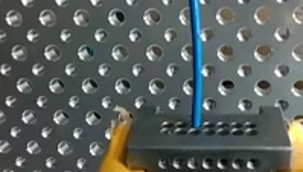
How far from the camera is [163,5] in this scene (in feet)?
0.807

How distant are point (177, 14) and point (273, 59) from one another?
5.7cm

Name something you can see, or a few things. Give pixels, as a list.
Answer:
- dark grey connector (209, 145)
- cable (195, 19)

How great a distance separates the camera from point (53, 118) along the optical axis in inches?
11.19

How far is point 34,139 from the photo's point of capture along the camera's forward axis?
29.2cm

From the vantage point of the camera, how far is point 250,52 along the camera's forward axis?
9.56 inches

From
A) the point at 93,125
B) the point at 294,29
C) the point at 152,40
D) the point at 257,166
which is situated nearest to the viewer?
the point at 257,166

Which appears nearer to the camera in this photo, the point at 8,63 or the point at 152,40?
the point at 152,40

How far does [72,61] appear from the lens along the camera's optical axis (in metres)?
0.270

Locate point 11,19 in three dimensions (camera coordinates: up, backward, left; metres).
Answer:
(0.038, -0.273, 0.079)

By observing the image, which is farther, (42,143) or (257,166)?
(42,143)

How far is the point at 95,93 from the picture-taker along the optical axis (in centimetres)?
27.3

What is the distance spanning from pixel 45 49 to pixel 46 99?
3.1 centimetres

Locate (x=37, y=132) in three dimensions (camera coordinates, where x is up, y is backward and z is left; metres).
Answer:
(-0.029, -0.290, 0.069)

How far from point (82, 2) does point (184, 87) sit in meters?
0.073

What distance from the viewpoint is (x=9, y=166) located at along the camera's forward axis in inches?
11.93

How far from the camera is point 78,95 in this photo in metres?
0.275

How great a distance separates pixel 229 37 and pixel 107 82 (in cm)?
7.6
